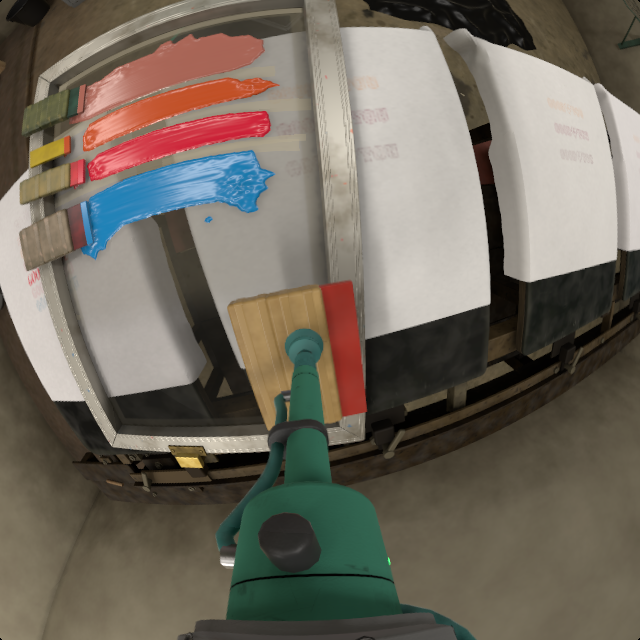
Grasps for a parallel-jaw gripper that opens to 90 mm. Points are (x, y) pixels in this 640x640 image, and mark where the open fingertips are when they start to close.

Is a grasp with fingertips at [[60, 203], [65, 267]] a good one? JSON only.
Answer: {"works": true}

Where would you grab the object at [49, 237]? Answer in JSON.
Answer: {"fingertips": [[58, 206], [67, 263]]}

